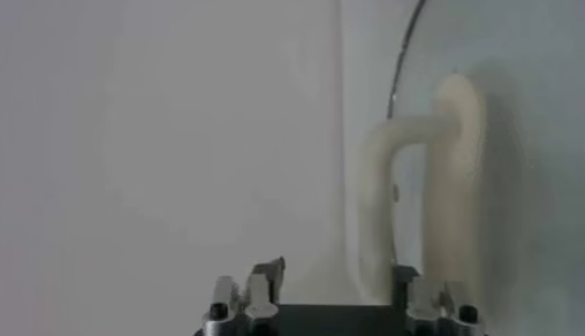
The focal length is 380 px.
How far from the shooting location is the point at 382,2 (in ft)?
0.963

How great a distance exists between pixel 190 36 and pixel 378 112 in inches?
9.35

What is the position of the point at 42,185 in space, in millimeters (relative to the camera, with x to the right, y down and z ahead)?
(-289, 21, 455)

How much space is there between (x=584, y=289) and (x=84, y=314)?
1.776ft

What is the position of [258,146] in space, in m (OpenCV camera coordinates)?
(-0.040, -0.026, 0.468)

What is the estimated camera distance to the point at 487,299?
0.199 meters

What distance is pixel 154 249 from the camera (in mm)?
485

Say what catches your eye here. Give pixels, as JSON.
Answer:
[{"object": "glass lid", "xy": [547, 136]}]

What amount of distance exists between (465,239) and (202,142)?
0.339 m

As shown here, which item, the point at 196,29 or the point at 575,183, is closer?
the point at 575,183

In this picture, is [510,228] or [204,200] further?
[204,200]

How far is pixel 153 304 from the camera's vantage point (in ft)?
1.646

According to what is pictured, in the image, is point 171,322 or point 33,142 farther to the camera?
point 171,322

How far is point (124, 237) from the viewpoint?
0.478 metres

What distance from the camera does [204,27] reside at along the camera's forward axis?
43.3cm

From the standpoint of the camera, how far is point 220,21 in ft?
1.420

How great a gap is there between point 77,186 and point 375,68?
366mm

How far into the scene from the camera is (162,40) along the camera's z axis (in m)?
0.432
